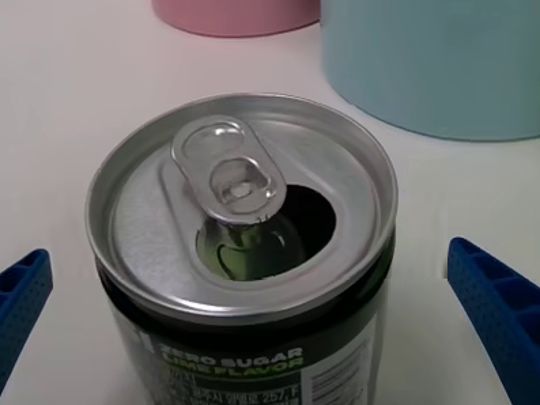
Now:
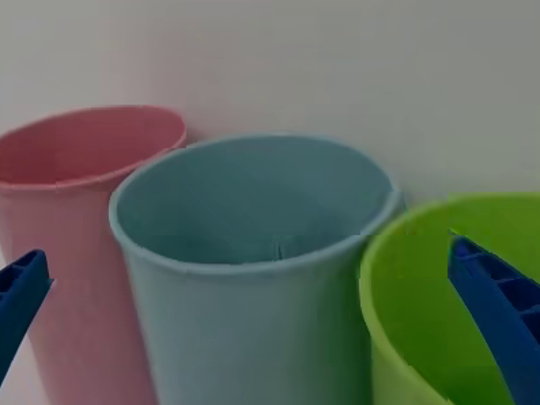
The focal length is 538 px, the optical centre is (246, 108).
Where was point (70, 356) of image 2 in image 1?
out of view
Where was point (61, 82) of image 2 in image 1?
out of view
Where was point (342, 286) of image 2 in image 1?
out of view
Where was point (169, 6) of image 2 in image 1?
out of view
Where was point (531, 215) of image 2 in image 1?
out of view
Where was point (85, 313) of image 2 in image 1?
out of view
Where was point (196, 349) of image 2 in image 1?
out of view
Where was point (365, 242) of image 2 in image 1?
out of view
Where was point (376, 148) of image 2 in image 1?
out of view
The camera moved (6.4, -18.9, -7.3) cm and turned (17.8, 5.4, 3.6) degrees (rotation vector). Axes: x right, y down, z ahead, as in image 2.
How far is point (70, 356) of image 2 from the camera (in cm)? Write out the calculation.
In image 1: out of view, so can't triangulate
Estimated depth ~ 39.0 cm
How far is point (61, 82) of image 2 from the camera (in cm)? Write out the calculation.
In image 1: out of view, so can't triangulate
Estimated depth ~ 59.0 cm
